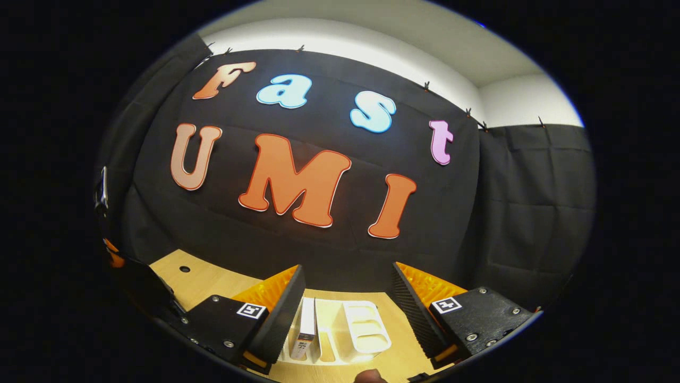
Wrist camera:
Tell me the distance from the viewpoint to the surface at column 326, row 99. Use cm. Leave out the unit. 58
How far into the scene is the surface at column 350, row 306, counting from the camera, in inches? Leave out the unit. 16
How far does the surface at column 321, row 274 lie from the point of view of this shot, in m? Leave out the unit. 0.68
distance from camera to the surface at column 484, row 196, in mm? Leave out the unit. 764
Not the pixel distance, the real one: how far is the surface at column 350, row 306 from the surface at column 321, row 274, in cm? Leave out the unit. 31
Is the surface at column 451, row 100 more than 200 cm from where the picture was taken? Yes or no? No
